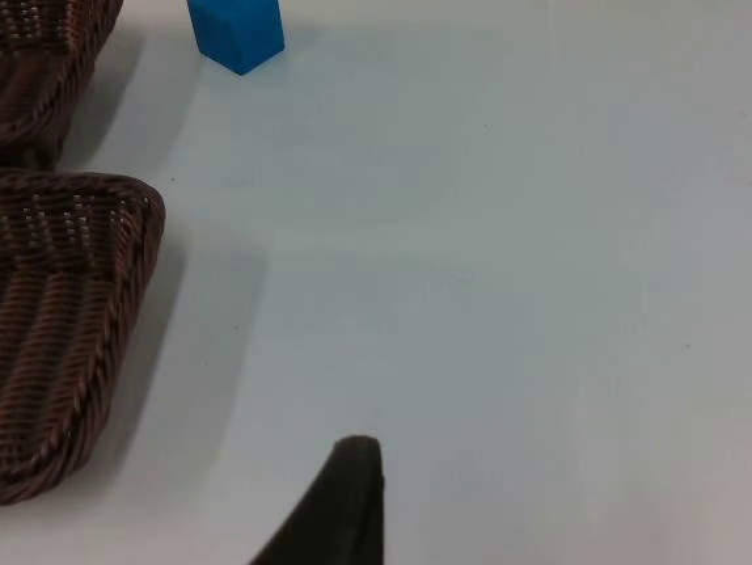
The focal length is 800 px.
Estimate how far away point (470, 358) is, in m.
0.458
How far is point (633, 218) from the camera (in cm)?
52.9
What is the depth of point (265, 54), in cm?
63.5
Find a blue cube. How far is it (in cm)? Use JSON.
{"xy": [236, 21], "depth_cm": 59.3}
